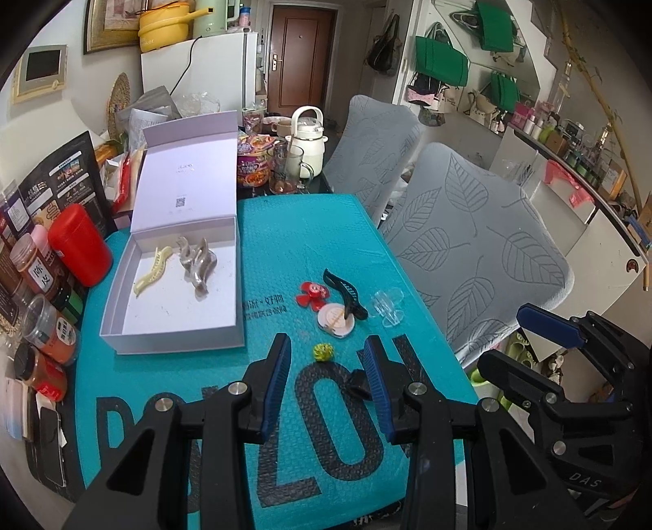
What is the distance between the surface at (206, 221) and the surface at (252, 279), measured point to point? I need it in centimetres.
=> 13.7
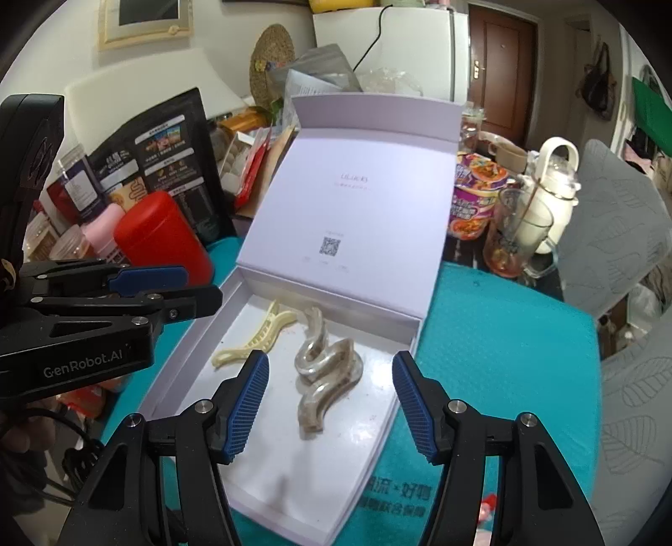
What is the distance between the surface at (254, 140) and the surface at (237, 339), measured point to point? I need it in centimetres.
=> 30.0
